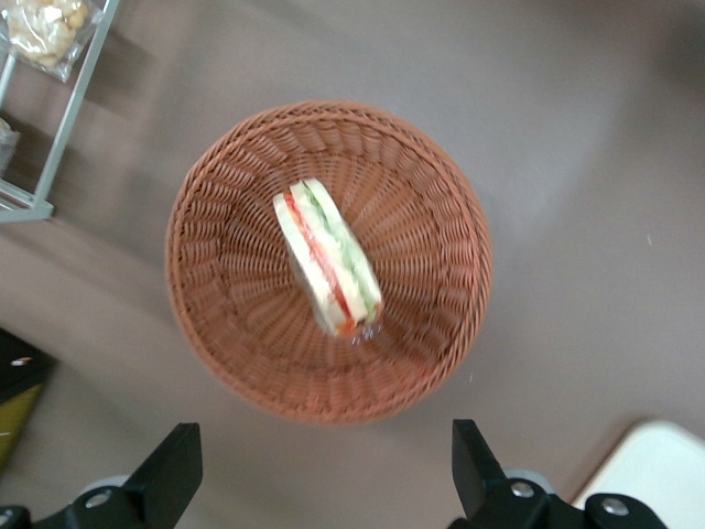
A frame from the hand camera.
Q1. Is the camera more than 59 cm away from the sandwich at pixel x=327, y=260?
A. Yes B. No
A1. B

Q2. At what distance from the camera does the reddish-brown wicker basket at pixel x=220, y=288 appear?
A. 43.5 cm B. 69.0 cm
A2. A

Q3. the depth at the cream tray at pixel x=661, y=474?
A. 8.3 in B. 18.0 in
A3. B

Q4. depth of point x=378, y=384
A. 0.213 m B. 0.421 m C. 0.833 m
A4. B

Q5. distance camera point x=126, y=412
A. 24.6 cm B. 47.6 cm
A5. B

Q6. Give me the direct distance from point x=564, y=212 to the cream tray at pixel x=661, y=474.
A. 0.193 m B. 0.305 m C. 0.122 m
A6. B

